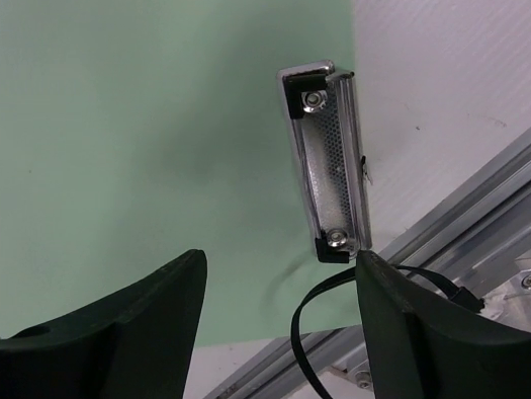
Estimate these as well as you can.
After a quarter turn to the right, which edge would the green clipboard at <119, 118> be closer to, the bottom or top? Top
To push the green clipboard at <119, 118> aside, should the gripper travel along the left or right part of the frame? Left
